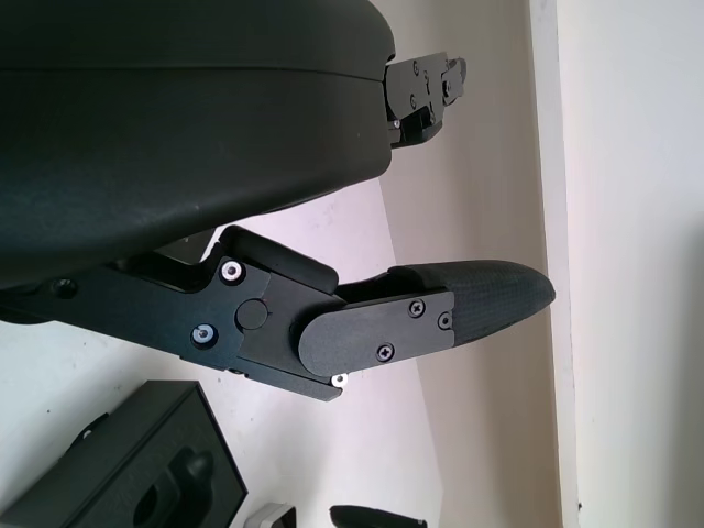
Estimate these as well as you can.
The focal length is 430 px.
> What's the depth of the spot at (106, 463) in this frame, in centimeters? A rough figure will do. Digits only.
18
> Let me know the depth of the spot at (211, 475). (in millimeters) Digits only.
228
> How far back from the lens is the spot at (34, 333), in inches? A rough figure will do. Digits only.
7
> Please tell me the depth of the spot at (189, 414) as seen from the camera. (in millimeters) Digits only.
217
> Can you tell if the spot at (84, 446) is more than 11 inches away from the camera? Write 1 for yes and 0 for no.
0
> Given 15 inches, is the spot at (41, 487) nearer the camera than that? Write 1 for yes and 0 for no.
1
